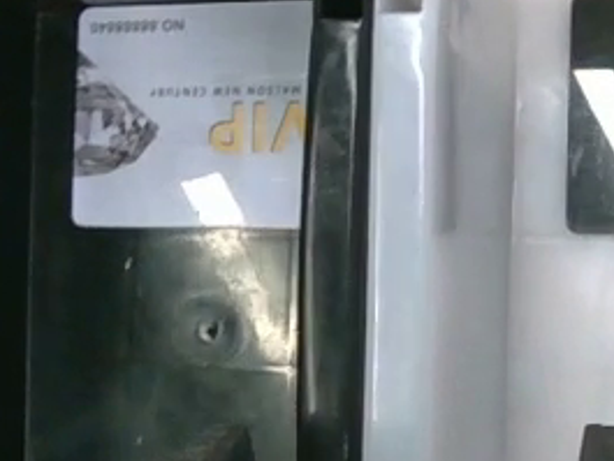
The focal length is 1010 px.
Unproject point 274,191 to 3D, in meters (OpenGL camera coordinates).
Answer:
(-0.007, 0.009, -0.247)

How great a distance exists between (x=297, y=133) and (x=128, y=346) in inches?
2.67

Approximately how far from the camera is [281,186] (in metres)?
0.247

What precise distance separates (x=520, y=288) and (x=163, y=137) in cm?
9.6

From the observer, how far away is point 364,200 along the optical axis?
0.157 meters

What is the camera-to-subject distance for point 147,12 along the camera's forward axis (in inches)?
10.36

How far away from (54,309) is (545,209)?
0.125 m

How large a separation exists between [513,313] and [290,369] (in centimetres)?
5.5

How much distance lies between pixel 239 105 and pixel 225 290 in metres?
0.045

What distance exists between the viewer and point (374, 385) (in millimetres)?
153

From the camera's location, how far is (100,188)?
26.3 centimetres

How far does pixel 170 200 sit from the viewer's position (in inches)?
10.11

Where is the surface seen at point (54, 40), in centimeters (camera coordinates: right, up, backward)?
(-6.1, 4.7, -26.8)

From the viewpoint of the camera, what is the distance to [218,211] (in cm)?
25.2

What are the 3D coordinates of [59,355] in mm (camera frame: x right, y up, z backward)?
(-61, -32, -262)

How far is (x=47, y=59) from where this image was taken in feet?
0.879

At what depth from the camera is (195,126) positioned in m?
0.256
